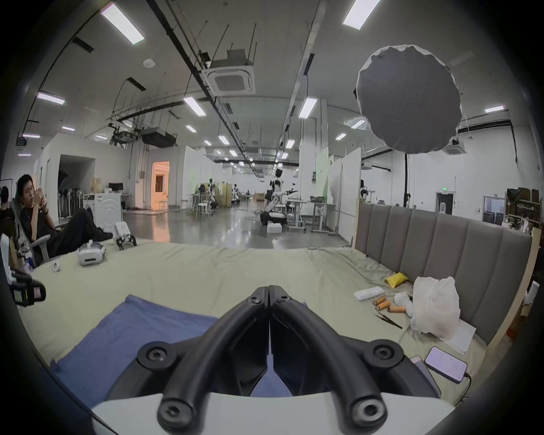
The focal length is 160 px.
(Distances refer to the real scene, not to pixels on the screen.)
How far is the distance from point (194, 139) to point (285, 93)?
182.87 inches

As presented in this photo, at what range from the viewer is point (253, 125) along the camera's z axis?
683.5cm

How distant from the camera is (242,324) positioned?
2.65 inches

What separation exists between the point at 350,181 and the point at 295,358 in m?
3.169

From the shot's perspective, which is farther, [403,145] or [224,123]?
[224,123]

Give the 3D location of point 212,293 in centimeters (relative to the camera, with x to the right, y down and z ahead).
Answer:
(-22.1, 27.8, 52.9)

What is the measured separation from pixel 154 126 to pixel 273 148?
575.1 centimetres

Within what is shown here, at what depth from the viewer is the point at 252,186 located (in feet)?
23.459

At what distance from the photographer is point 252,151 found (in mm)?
7372

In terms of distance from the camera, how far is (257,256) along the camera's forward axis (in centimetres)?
93.8

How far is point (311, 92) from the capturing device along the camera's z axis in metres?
4.519

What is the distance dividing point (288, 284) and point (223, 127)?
751.0cm

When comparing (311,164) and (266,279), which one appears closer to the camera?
(266,279)

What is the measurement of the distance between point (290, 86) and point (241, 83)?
2.674 meters

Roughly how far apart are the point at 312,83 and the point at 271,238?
5068 millimetres

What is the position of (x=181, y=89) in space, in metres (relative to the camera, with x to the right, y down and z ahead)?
(-3.039, -4.312, 3.690)

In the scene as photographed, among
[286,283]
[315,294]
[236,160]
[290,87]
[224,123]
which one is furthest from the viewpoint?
[236,160]

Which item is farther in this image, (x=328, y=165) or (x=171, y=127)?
(x=171, y=127)

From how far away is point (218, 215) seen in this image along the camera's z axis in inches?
218.75

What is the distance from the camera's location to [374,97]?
0.714 metres

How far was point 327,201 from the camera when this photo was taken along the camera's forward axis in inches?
144.52

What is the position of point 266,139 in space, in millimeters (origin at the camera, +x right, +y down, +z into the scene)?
(-290, -3919, 7398)

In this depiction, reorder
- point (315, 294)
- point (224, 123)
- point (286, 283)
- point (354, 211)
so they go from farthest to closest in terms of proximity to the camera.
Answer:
point (224, 123)
point (354, 211)
point (286, 283)
point (315, 294)
